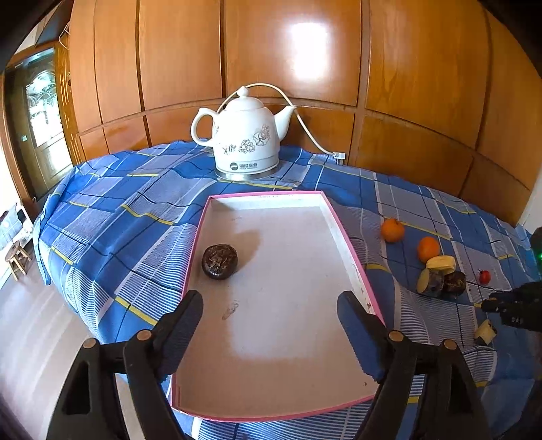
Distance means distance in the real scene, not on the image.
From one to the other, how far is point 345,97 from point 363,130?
10.2 cm

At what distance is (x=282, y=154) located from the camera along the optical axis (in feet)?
1.801

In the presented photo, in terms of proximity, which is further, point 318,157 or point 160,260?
point 318,157

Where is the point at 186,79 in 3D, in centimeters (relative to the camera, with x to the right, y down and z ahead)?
(-26.7, -50.6, 49.2)

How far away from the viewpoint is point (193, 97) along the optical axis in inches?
21.03

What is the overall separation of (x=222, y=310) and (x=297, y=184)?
285 millimetres

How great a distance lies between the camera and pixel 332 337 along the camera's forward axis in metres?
0.182

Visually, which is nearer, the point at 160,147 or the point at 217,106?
the point at 217,106

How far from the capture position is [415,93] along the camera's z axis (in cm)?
33.1

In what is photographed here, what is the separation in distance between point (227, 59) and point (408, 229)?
62.9cm

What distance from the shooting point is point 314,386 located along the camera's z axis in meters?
0.147

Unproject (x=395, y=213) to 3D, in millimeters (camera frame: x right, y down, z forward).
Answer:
(250, -45, 354)

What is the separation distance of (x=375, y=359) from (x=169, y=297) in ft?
0.720

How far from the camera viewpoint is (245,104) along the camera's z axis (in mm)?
362

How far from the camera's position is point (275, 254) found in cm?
26.9

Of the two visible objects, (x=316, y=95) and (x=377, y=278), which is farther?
(x=316, y=95)

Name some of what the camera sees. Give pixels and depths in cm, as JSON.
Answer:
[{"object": "pink-rimmed tray", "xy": [349, 250], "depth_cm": 23.9}, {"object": "dark round fruit", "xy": [220, 261], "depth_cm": 22.9}]

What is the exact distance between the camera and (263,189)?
396mm
